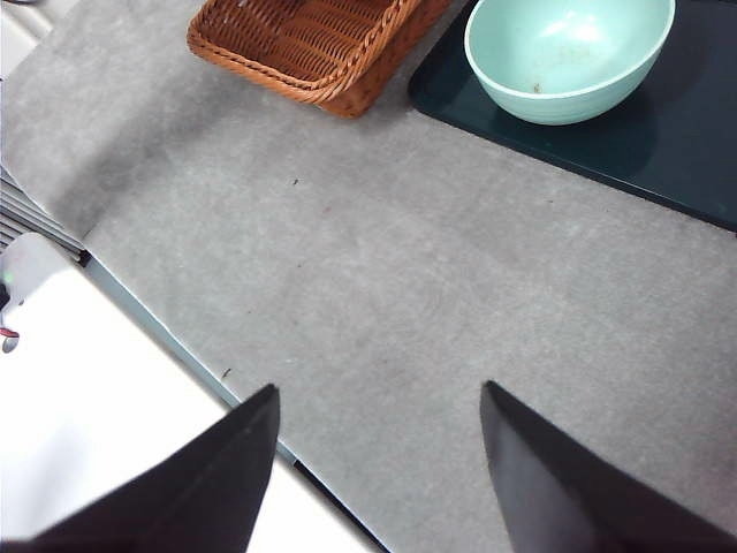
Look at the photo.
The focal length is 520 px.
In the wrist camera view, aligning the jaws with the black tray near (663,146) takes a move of 17.5 cm right and 3.0 cm up.
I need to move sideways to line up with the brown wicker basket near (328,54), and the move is 4.3 cm left.
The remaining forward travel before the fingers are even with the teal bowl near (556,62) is 29.4 cm.
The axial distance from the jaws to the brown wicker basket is 38.8 cm.
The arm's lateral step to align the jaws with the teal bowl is 12.6 cm right.
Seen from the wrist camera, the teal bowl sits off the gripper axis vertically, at 7.9 cm up.
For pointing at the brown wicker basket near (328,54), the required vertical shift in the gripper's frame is up.
